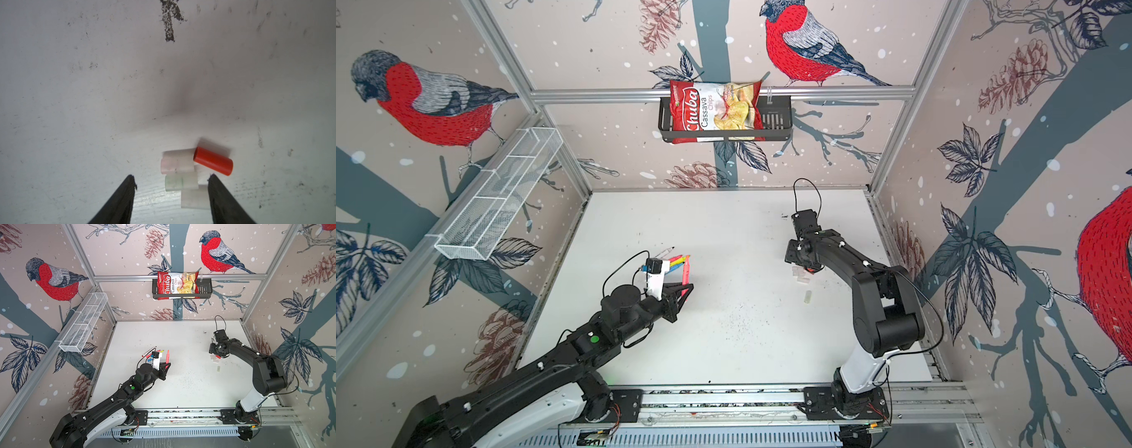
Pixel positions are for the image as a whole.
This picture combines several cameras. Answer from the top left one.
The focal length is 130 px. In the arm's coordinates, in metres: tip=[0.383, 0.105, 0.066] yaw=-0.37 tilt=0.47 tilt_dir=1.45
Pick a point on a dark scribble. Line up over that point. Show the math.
Dark scribble: at (168, 19)
Where the gripper would land: (176, 154)
Error right in the picture: about -0.009 m
Error up in the picture: about 0.141 m
Picture right, in the arm's axes = (cos(yaw), sin(yaw)) = (cos(-0.37), sin(-0.37)) = (0.932, -0.362)
Picture up, in the arm's axes = (-sin(yaw), cos(yaw)) = (0.362, 0.932)
Move = error right * picture right + error up * picture up = -0.009 * (0.932, -0.362) + 0.141 * (0.362, 0.932) = (0.043, 0.135) m
Goal = tip + move = (0.383, 0.105) + (0.043, 0.135) = (0.426, 0.240) m
Length of the move = sqrt(0.043^2 + 0.135^2) = 0.142 m
Already lined up (within 0.02 m)? 0.142 >= 0.02, so no
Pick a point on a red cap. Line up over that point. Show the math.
Red cap: at (213, 161)
Where the gripper would land: (176, 154)
Error right in the picture: about 0.038 m
Error up in the picture: about -0.002 m
Picture right, in the arm's axes = (cos(yaw), sin(yaw)) = (cos(-0.37), sin(-0.37)) = (0.932, -0.362)
Picture up, in the arm's axes = (-sin(yaw), cos(yaw)) = (0.362, 0.932)
Move = error right * picture right + error up * picture up = 0.038 * (0.932, -0.362) + (-0.002) * (0.362, 0.932) = (0.035, -0.016) m
Goal = tip + move = (0.383, 0.105) + (0.035, -0.016) = (0.418, 0.089) m
Length of the move = sqrt(0.035^2 + (-0.016)^2) = 0.038 m
Already lined up (within 0.02 m)? 0.038 >= 0.02, so no
